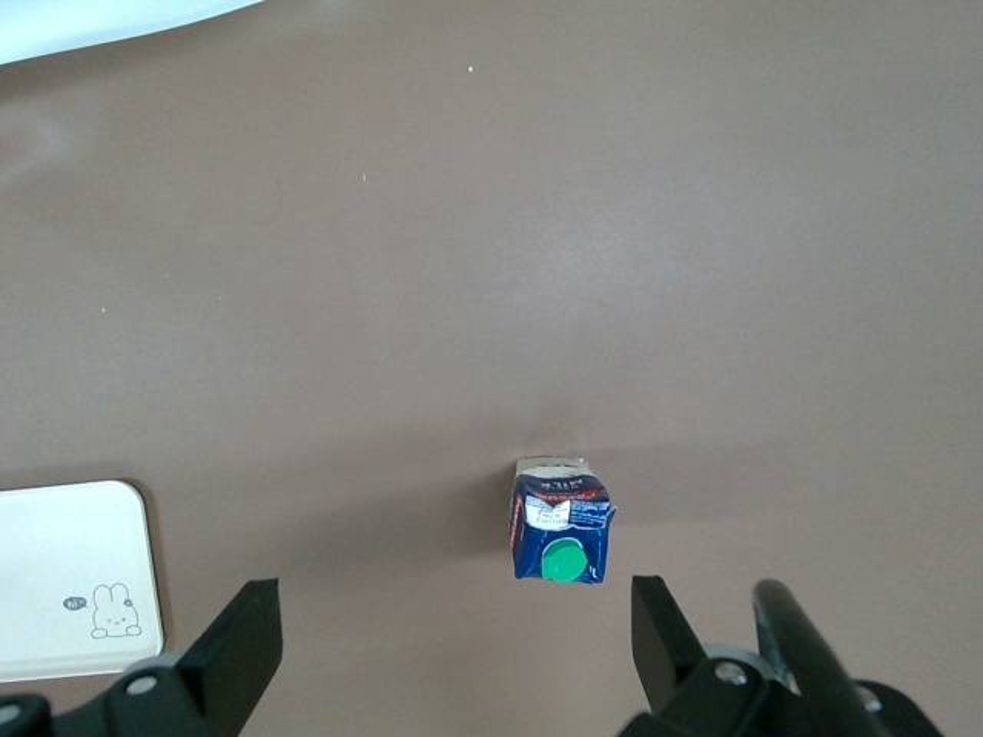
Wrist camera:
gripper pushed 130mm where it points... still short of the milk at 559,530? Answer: yes
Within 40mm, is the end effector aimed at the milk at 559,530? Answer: no
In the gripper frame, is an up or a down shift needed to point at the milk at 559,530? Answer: down
